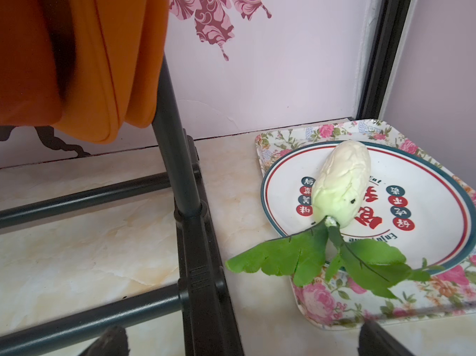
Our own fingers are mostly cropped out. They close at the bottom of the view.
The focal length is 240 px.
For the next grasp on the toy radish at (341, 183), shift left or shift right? Right
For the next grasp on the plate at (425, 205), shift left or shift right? Right
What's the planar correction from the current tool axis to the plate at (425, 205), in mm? 197mm right, 29mm down
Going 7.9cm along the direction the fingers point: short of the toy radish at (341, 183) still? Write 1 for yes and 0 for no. 1
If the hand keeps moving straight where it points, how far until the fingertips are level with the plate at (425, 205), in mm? Approximately 169mm
